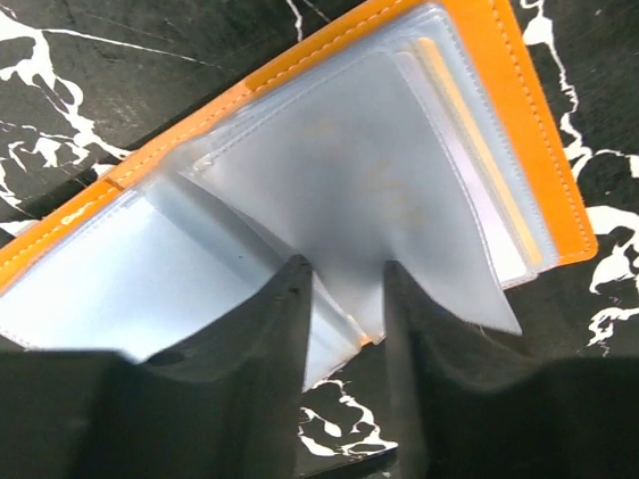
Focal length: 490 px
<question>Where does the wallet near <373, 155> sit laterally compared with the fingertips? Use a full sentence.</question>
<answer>Relative to the jaws, the side-to-side position of the wallet near <373, 155> is 8 millimetres right.</answer>
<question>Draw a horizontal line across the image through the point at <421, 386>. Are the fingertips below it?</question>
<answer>No.</answer>
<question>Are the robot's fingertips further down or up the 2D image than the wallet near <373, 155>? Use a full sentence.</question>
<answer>In the 2D image, the robot's fingertips appear further down.</answer>
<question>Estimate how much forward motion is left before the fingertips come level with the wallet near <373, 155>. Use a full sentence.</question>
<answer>The fingertips would draw even with the wallet near <373, 155> after a forward move of 7 millimetres.</answer>
